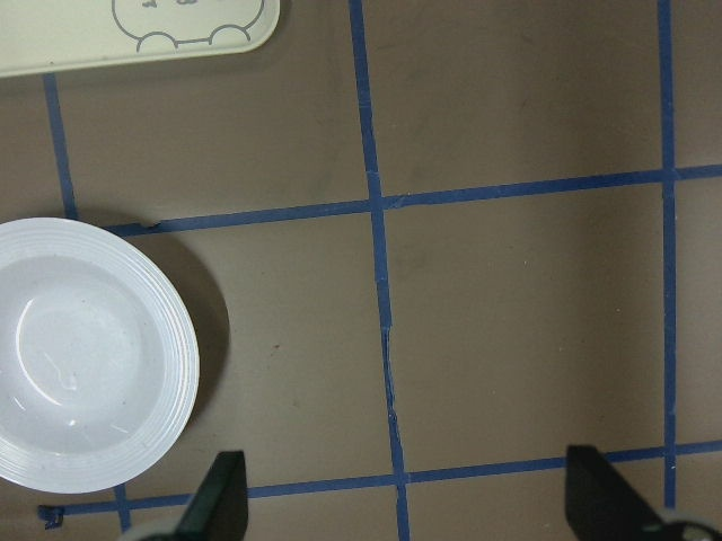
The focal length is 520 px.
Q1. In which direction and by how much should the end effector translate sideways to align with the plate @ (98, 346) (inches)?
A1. 9 inches to the left

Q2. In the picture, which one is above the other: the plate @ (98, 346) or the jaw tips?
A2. the plate @ (98, 346)

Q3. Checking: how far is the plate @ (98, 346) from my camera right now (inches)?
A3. 17 inches

